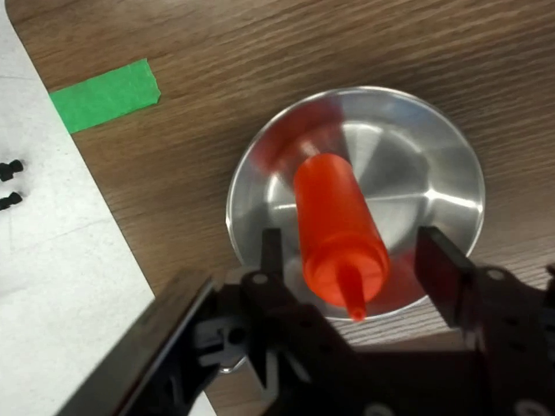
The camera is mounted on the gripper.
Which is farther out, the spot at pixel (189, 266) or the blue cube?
I'd need a view that shows the blue cube, and this one doesn't.

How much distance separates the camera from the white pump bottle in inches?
The camera can't see the white pump bottle from here.

